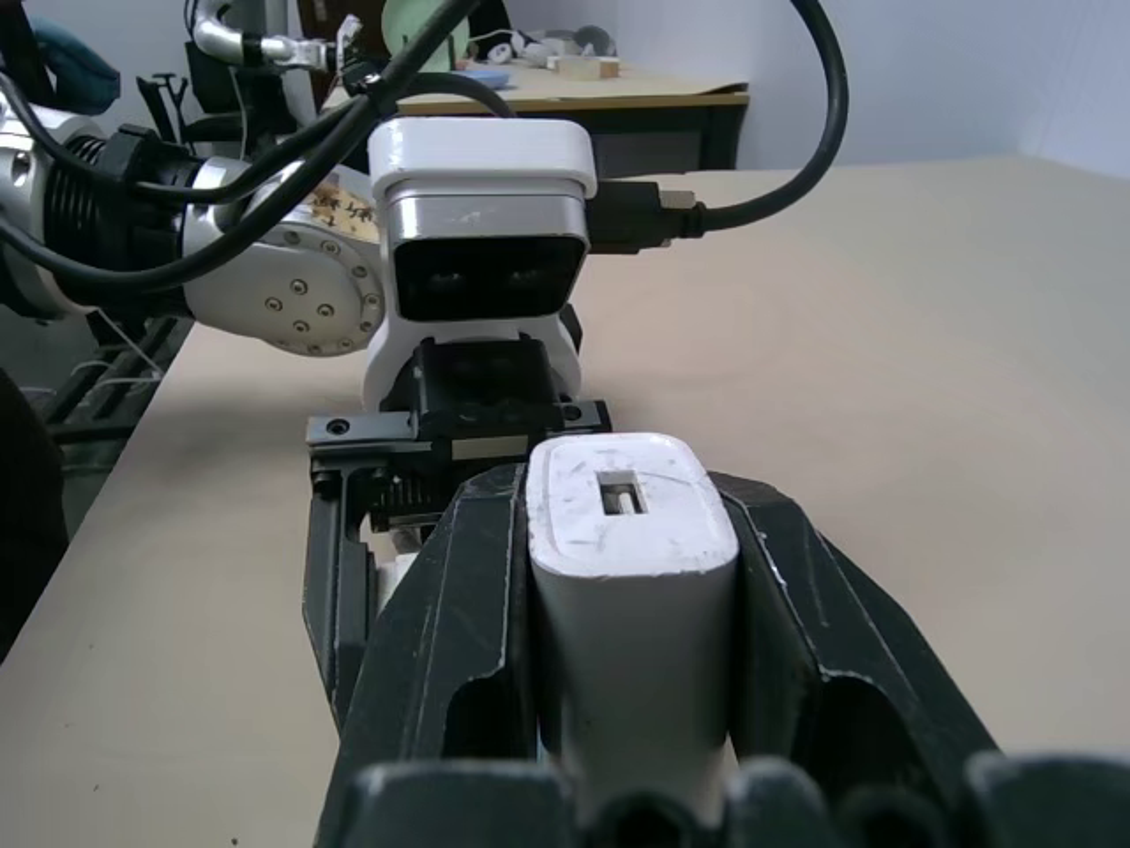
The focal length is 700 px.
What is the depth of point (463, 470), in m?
0.175
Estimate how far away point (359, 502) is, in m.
0.171
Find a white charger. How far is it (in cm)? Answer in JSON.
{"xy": [620, 592], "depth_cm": 6.6}
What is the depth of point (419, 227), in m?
0.144
